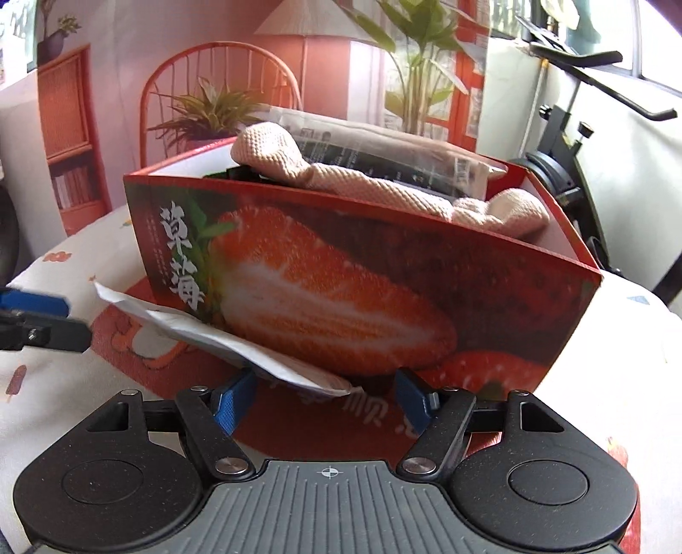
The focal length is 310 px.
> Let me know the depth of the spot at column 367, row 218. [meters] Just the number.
0.138
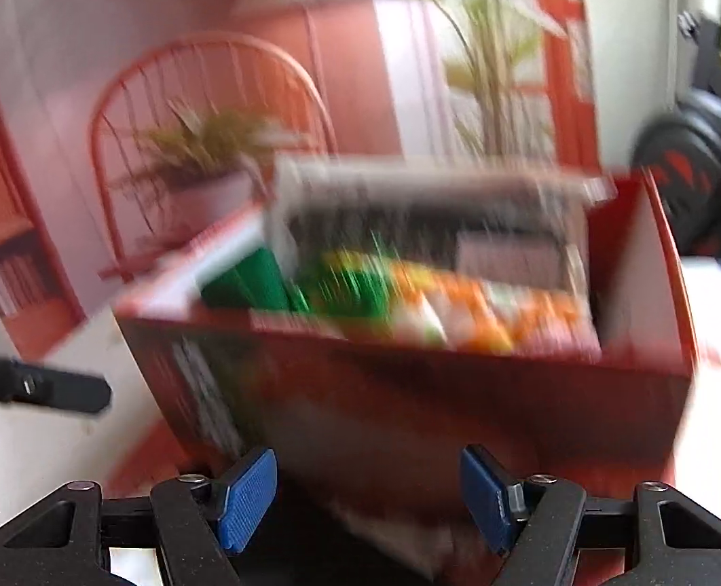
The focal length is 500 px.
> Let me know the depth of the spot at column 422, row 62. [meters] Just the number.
0.785
